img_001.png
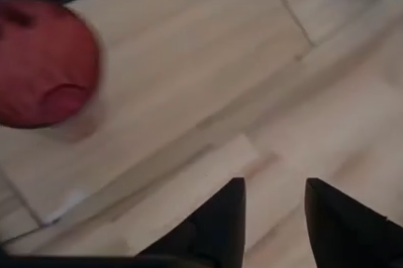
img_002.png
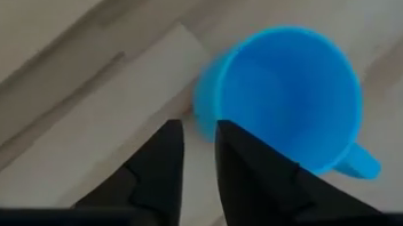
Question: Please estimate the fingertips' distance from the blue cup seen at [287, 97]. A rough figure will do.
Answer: Straight-line range from the fingertips to the blue cup seen at [287, 97]: 18 centimeters.

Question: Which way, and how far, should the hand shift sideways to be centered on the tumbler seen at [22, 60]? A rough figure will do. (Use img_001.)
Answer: The sideways correction needed to align the end effector with the tumbler seen at [22, 60] is 15 centimeters to the left.

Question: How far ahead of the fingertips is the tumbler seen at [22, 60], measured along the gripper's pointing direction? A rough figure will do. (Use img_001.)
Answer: The approach depth from the fingertips to the tumbler seen at [22, 60] is about 12 centimeters.

